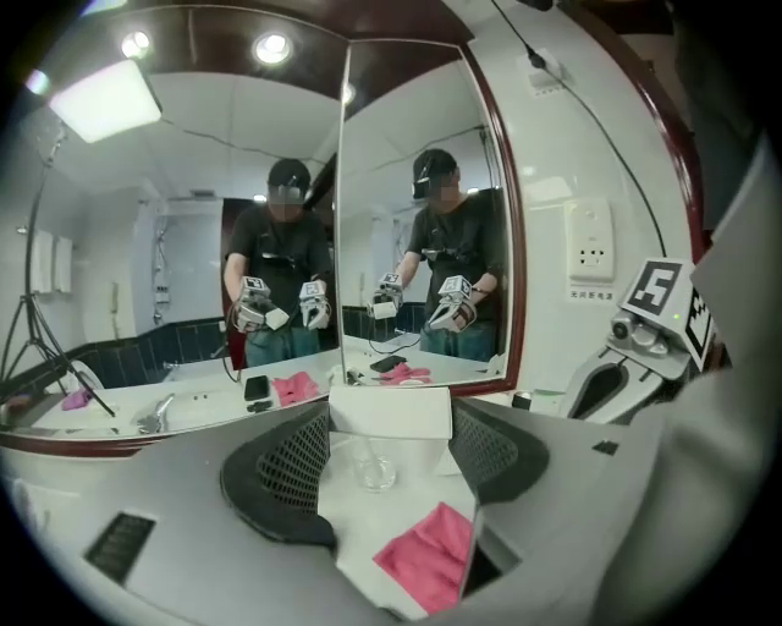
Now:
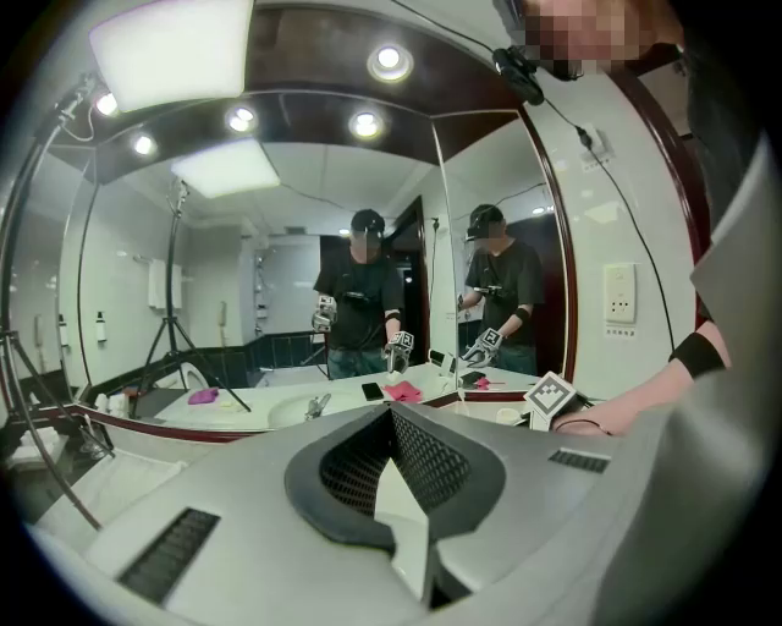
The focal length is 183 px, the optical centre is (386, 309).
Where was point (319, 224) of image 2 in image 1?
[229, 185]
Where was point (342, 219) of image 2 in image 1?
[256, 181]
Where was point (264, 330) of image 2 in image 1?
[165, 318]
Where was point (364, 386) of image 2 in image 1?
[250, 381]
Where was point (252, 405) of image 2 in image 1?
[118, 408]
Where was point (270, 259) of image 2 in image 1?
[173, 231]
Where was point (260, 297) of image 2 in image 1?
[160, 277]
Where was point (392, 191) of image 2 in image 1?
[311, 146]
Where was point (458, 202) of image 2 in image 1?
[378, 149]
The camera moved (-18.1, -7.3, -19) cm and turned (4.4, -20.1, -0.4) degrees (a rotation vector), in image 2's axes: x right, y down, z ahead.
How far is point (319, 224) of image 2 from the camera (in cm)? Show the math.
In image 1: (229, 185)
Lens distortion: too large to triangulate
Depth by eye ≈ 188.0 cm
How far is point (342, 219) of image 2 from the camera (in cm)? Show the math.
In image 1: (256, 181)
Lens distortion: too large to triangulate
Depth by eye ≈ 181.3 cm
